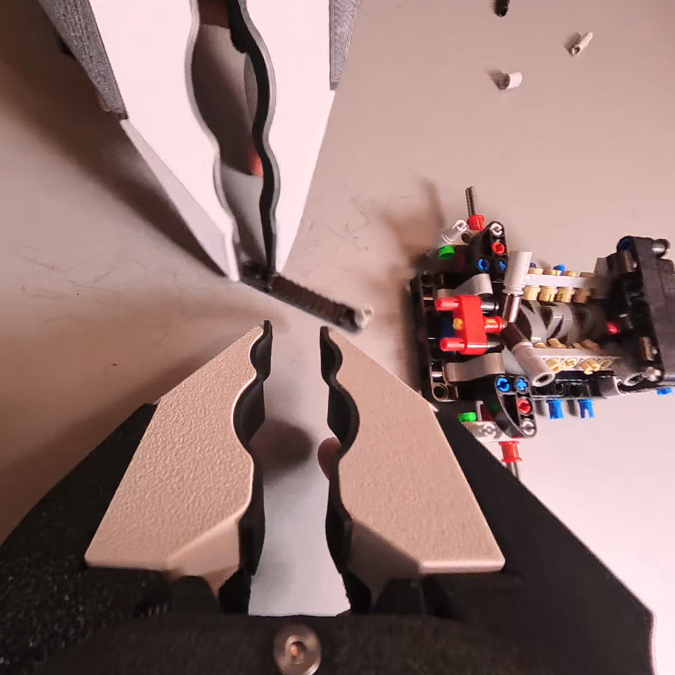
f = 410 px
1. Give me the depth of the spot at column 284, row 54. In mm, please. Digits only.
124
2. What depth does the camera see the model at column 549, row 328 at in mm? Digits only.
165
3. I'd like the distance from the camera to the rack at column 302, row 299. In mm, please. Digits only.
169
